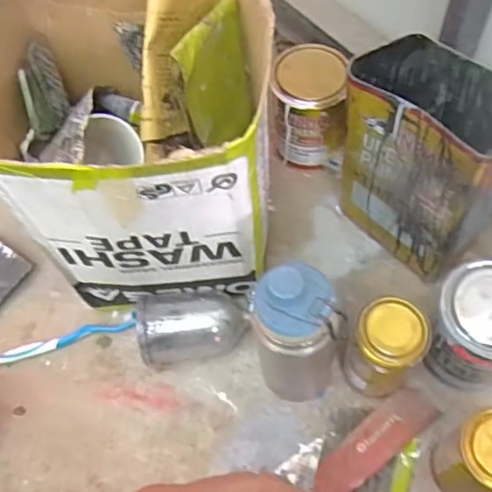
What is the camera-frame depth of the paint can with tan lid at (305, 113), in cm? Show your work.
Opposite edges: (311, 43), (305, 168)
Actual size across the view ≈ 16.8 cm
Apparent size = √((311 − 305)² + (168 − 43)²) = 125 px
Focal length ≈ 570 px
Depth = focal length × actual size / apparent size = 570 × 16.8 / 125 = 76.6 cm
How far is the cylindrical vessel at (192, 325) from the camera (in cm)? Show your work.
Opposite edges: (136, 332), (248, 322)
Actual size across the view ≈ 13.1 cm
Apparent size = √((248 − 136)² + (332 − 322)²) = 112 px
Depth = focal length × actual size / apparent size = 570 × 13.1 / 112 = 66.7 cm
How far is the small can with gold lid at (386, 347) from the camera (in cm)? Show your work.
Opposite edges: (408, 301), (362, 394)
Actual size across the view ≈ 11.1 cm
Apparent size = √((408 − 362)² + (394 − 301)²) = 104 px
Depth = focal length × actual size / apparent size = 570 × 11.1 / 104 = 60.8 cm
